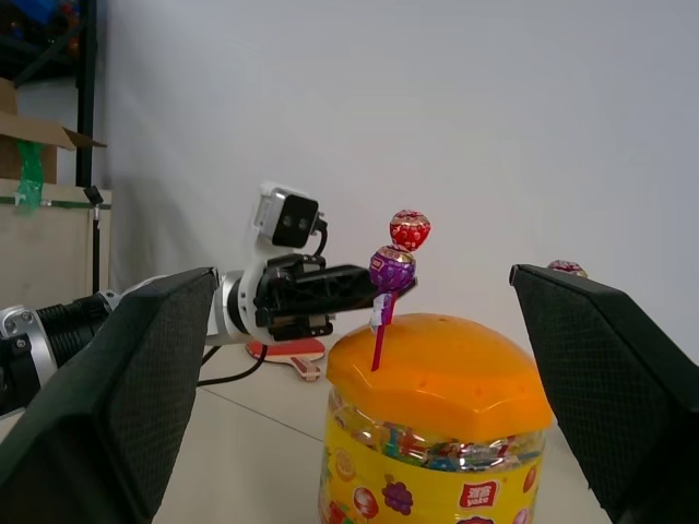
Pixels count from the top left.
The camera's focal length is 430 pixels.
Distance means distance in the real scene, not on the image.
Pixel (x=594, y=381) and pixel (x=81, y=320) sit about 31cm from each other.
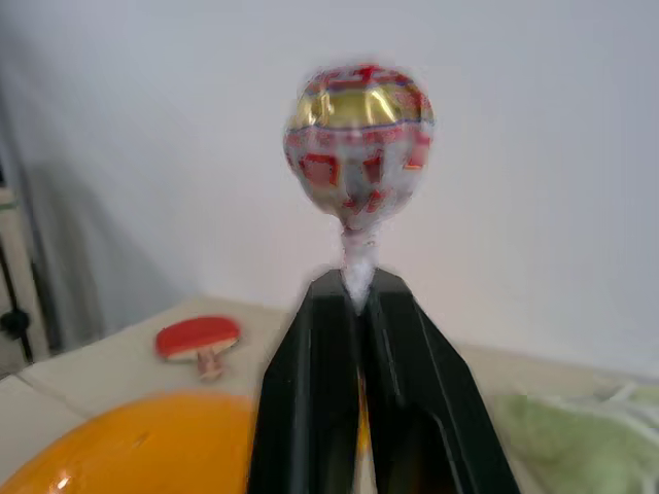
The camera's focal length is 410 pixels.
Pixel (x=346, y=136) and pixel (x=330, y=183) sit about 1cm from each other.
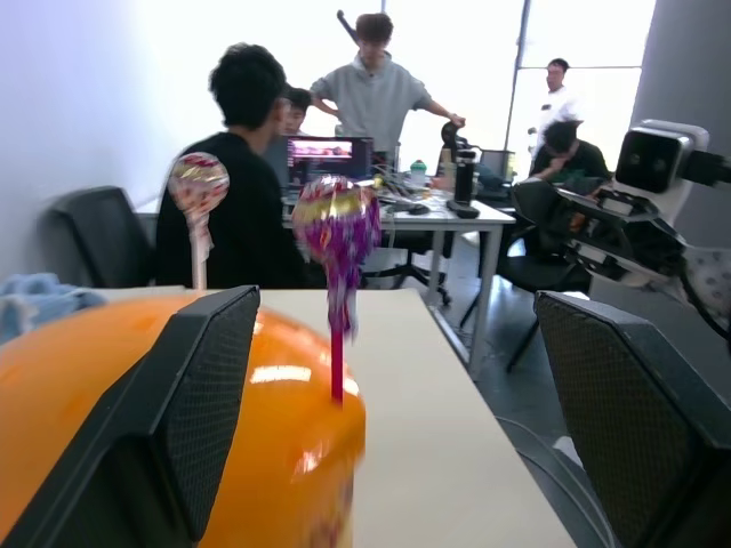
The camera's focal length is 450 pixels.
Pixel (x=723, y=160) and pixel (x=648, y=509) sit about 31cm from each other.
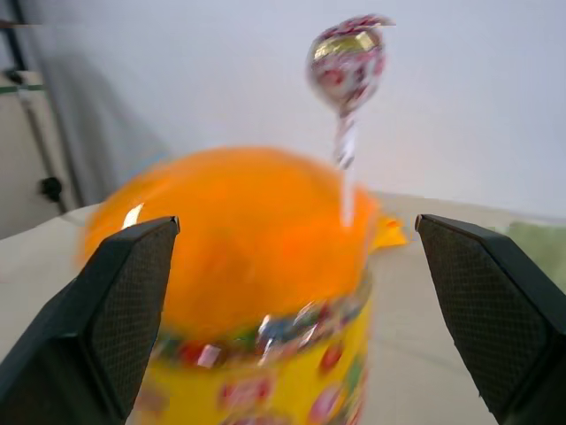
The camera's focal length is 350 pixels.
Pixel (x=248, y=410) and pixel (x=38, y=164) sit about 97cm from each other.
